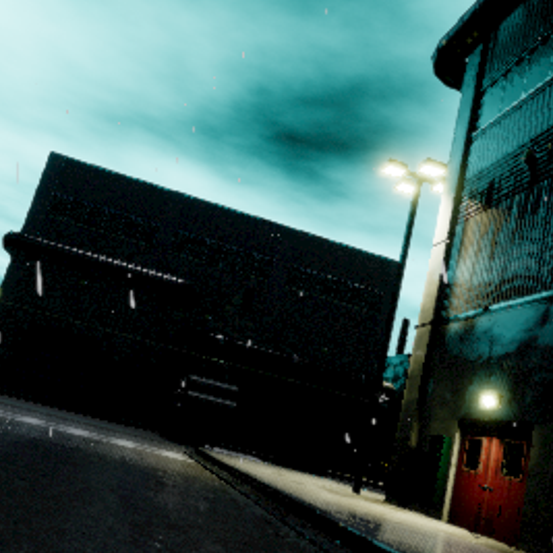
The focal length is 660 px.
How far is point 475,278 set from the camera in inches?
671

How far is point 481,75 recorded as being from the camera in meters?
20.2

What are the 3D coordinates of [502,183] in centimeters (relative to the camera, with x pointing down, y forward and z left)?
(-244, 1707, -589)

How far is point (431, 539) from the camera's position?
32.2 ft

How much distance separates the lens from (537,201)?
15148 millimetres

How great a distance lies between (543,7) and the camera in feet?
57.8

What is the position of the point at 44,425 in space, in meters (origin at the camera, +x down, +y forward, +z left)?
(4.13, 18.69, 6.44)

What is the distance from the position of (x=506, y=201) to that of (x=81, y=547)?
562 inches

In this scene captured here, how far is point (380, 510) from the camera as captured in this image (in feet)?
45.0

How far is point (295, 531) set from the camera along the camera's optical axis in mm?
8899

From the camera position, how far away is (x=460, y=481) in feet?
49.9

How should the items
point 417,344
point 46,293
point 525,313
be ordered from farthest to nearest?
point 46,293 > point 417,344 > point 525,313

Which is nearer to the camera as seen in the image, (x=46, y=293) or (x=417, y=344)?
(x=417, y=344)

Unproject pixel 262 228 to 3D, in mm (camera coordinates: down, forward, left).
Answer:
(-3309, 45226, 935)

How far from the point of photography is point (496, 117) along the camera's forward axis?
60.8 ft

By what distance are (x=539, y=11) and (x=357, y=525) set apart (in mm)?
15004

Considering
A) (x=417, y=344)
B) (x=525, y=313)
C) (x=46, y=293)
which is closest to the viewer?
(x=525, y=313)

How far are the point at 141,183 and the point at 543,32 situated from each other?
31011 millimetres

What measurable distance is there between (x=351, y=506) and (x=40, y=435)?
22.4 feet

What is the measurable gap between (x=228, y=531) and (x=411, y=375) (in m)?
11.9

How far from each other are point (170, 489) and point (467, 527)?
7398 mm
